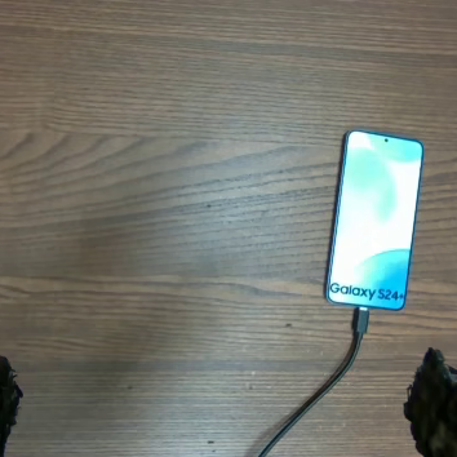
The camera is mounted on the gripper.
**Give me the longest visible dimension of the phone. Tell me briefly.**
Roughly 15.8 centimeters at its longest.

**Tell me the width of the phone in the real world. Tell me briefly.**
Looks like 7.5 centimeters.

